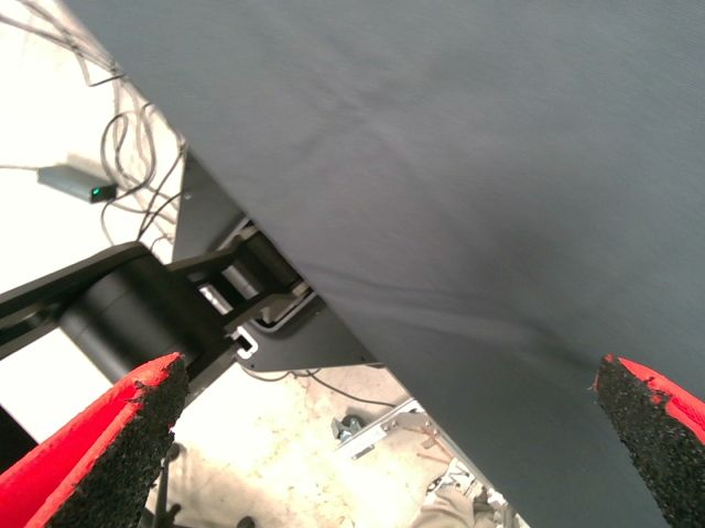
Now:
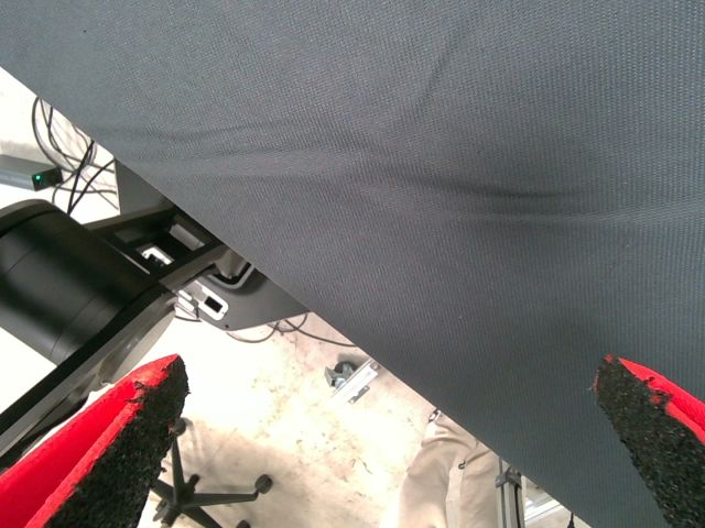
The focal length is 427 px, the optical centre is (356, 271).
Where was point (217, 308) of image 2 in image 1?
[247, 347]
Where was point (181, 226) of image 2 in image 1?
[236, 269]
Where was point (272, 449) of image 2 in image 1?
[262, 491]
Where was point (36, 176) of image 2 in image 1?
[95, 190]
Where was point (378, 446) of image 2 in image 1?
[370, 506]
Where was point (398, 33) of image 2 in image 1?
[588, 262]
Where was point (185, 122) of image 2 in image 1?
[389, 280]
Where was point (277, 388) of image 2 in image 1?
[279, 430]
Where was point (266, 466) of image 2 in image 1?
[251, 508]
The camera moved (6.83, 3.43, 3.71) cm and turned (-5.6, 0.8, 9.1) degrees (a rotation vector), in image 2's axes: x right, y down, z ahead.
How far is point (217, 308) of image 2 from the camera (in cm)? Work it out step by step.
Same point in image 1: (247, 347)
Lens distortion: small
Without the rotation = (247, 347) rotated by (5.6, -0.8, -9.1) degrees = (252, 321)
Shift in x = 252 - 217 = 35 px
Pixels from centre = 252 - 356 = -104 px
Depth = (focal length * move right - pixels from centre * move ahead) / shift = (427 * 6.83 - (-104) * 3.71) / 35 = (2916.41 - (-385.84)) / 35 = 3302.25 / 35 = 94.3 cm
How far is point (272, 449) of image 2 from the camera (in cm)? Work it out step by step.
Same point in image 1: (262, 491)
Lens distortion: small
Without the rotation = (262, 491) rotated by (5.6, -0.8, -9.1) degrees = (291, 453)
Shift in x = 291 - 272 = 19 px
Pixels from centre = 291 - 356 = -65 px
Depth = (focal length * move right - pixels from centre * move ahead) / shift = (427 * 6.83 - (-65) * 3.71) / 19 = (2916.41 - (-241.15)) / 19 = 3157.56 / 19 = 166.2 cm
